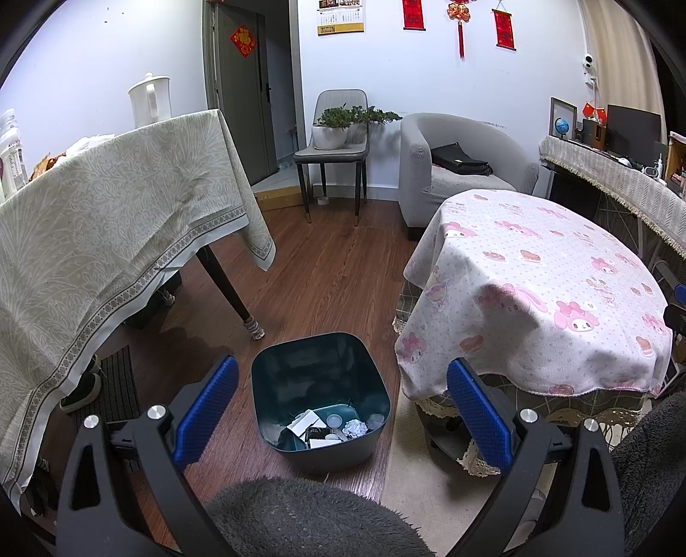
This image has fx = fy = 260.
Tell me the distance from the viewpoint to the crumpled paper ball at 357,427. About 58.2 cm.
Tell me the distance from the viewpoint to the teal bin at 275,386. About 53.4 cm.
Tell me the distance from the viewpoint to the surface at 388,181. About 176.9 cm.
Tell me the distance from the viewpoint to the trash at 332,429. About 59.6 cm.
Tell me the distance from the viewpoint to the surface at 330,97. About 143.0 cm.
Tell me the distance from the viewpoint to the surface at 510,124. About 125.2 cm.
